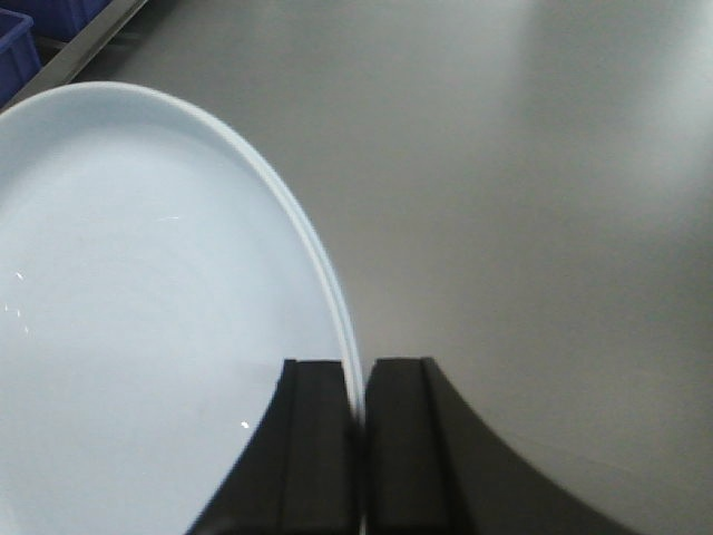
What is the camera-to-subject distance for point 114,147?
0.511ft

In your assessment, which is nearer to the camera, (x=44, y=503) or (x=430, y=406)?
(x=430, y=406)

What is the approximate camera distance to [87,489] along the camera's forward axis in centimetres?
15.9

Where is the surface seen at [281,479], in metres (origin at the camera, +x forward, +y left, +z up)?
(0.078, 0.010, -0.032)

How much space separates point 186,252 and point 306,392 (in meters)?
0.069

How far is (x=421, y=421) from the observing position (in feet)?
0.304

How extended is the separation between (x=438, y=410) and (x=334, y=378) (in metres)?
0.021

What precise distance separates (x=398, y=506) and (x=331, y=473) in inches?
0.41

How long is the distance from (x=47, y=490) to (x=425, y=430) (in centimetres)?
12.9

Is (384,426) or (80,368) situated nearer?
(384,426)

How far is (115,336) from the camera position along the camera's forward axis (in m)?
0.158

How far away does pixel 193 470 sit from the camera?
149 mm

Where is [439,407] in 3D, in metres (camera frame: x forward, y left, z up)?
(0.092, -0.014, -0.026)

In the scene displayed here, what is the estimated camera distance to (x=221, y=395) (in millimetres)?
147

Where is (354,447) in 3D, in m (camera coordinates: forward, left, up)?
(0.091, 0.000, -0.033)

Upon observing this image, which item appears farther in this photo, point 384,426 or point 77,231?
point 77,231

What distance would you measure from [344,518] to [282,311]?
2.85 inches

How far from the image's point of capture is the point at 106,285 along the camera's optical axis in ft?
0.521

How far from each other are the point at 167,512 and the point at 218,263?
0.069m

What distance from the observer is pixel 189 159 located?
14.6 cm

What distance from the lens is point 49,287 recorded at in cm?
16.3
